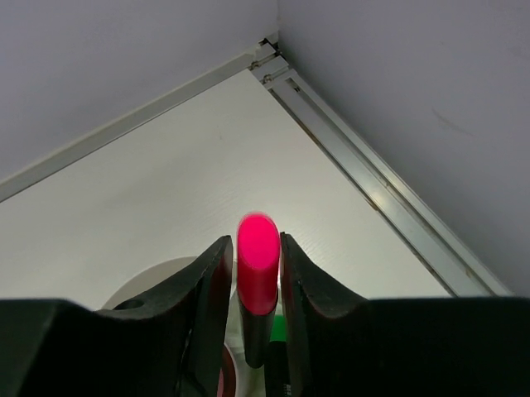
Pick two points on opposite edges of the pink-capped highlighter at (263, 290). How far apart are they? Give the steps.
True span: about 1.5 cm
Edge pixels: (238, 290), (277, 290)
Span in pixels = 277 - 238 = 39 px
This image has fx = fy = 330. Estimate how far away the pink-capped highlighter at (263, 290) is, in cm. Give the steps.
Depth = focal length * true span / span in pixels = 330 * 1.5 / 39 = 12.7 cm
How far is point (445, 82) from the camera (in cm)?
25.8
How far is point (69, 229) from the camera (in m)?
0.33
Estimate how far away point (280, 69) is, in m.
0.42
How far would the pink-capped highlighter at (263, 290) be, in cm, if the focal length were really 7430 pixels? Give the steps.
Depth = focal length * true span / span in pixels = 7430 * 1.5 / 39 = 285.8 cm
